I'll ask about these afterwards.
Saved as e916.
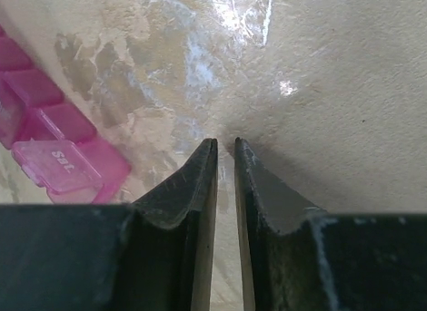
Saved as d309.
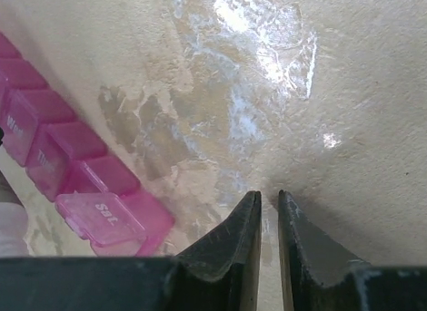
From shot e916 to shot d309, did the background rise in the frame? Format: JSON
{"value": "no"}
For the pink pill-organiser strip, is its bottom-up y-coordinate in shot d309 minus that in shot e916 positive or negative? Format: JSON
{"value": "negative"}
